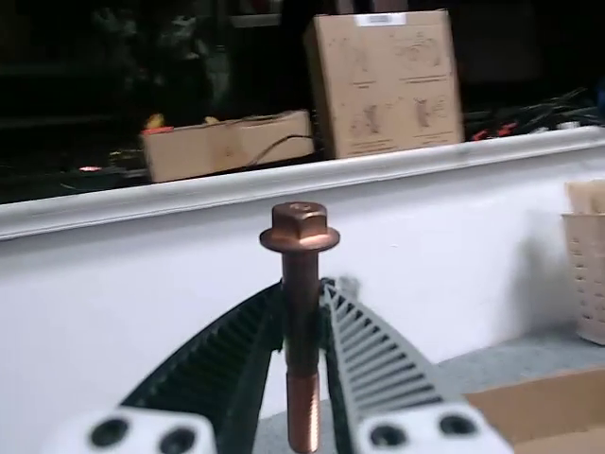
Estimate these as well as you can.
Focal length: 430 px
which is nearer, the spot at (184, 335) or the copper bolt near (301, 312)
the copper bolt near (301, 312)
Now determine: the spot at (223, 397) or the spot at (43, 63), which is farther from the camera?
the spot at (43, 63)
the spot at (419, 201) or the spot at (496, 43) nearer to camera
the spot at (419, 201)
